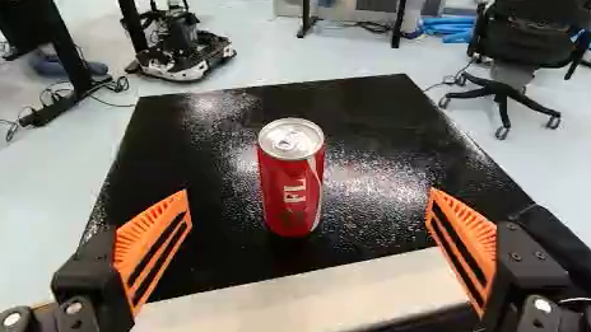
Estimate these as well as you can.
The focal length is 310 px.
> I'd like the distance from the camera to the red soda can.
0.252 m.
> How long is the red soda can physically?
0.112 m.
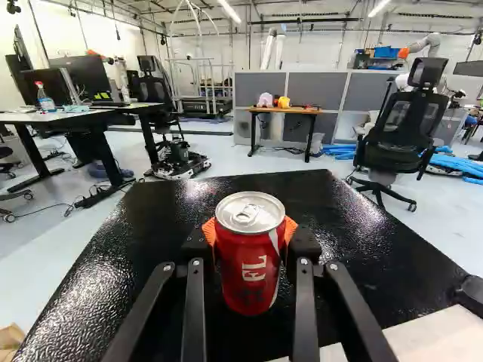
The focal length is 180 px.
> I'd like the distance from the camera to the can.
0.137 m.
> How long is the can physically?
0.115 m.
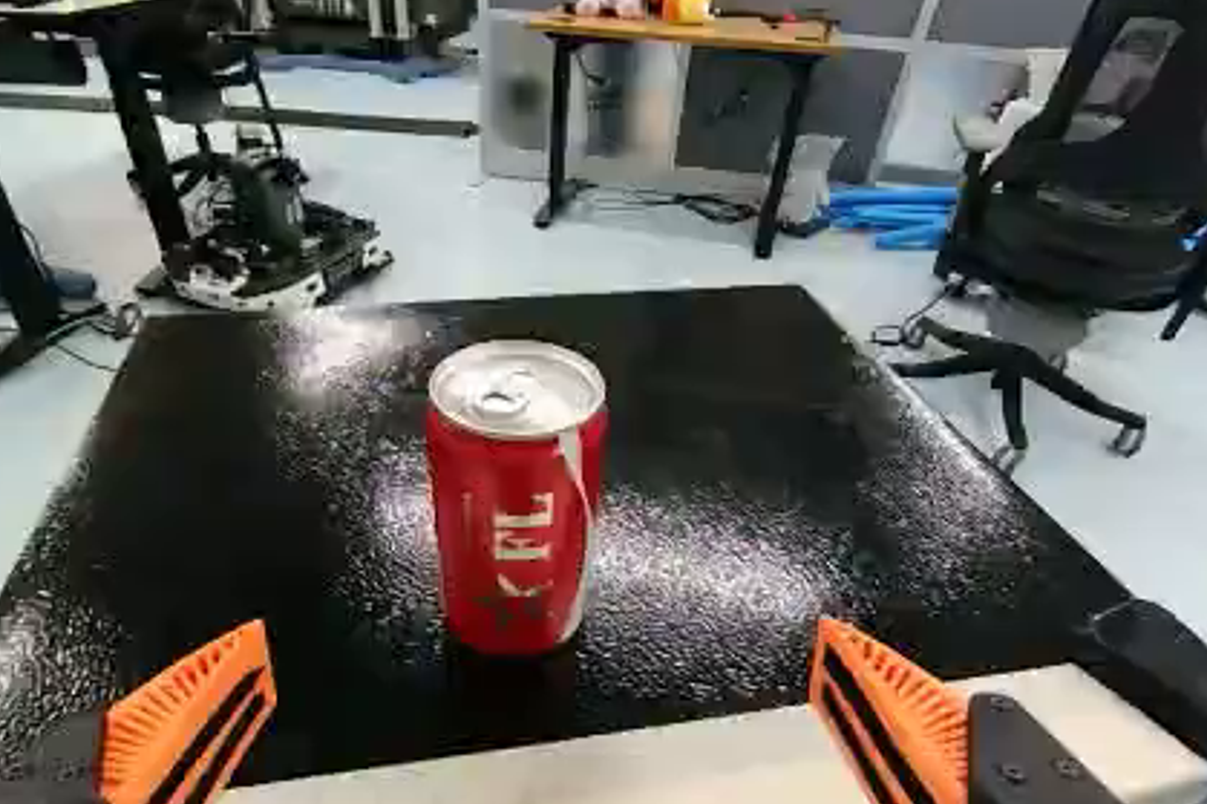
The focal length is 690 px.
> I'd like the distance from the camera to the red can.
0.209 m.
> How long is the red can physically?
0.113 m.
